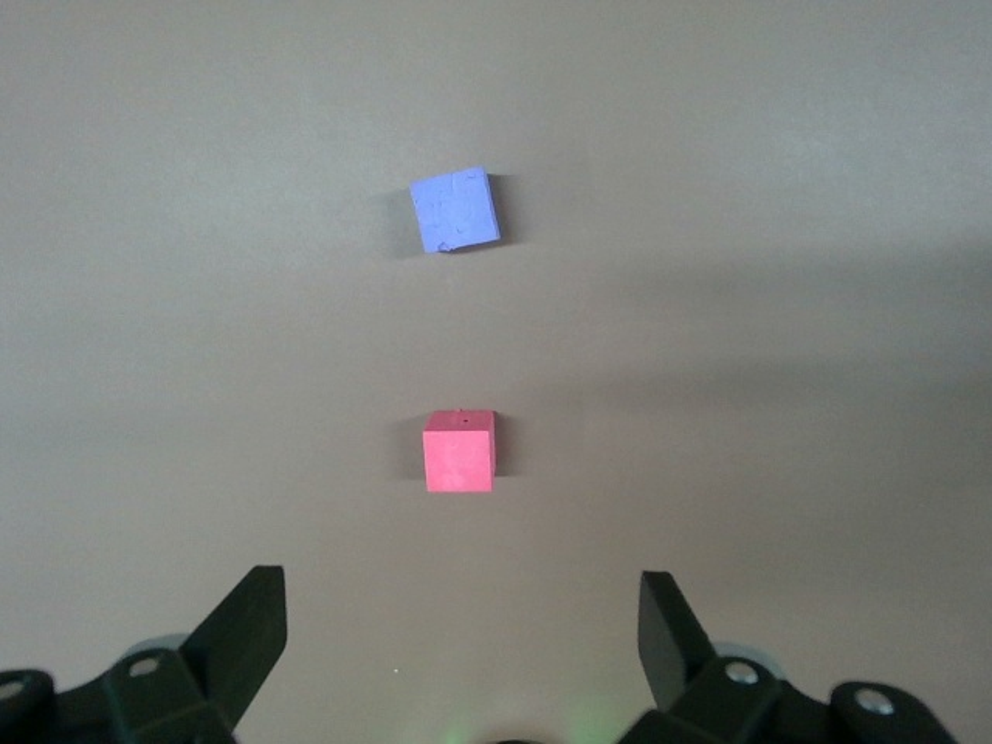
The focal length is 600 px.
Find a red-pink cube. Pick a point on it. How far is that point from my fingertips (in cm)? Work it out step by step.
Where the fingertips would meet: pixel (463, 605), depth ≈ 16.4 cm
Red-pink cube: pixel (459, 451), depth ≈ 54.2 cm
Forward = object depth − fingertip depth = 54.2 − 16.4 = 37.8 cm
Right of the fingertips ≈ -2.7 cm
Down from the fingertips ≈ 0.4 cm
Straight-line distance = √(forward² + right² + down²) = √(37.8² + (-2.7)² + 0.4²) = 37.9 cm
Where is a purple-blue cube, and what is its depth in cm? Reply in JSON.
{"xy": [456, 208], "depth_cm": 49.0}
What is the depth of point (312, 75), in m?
0.525
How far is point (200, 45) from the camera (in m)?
0.524
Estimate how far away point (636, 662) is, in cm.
65.0
